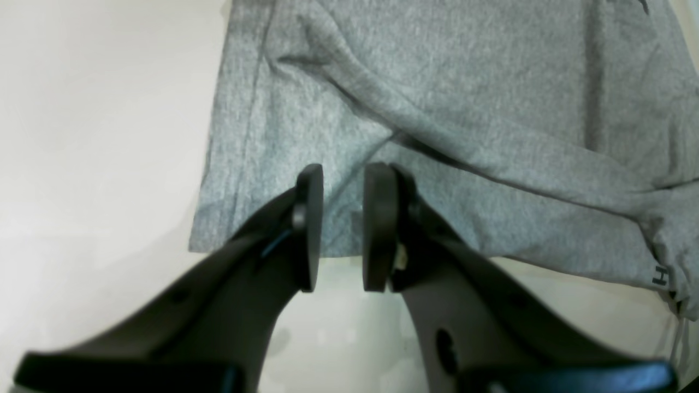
the depth at the spot at column 119, row 115?
About 5.8 in.
Calculate the distance from the spot at column 483, row 87 to the spot at column 541, row 186.
About 4.0 in.
Distance of the spot at column 43, row 339 relative to the spot at column 531, row 55?
About 15.8 in.
From the camera, how far is the spot at column 531, row 55?
About 11.0 in.
Say the depth of the spot at column 43, row 339.
About 5.5 in.
depth of the spot at column 483, row 87
About 10.0 in.
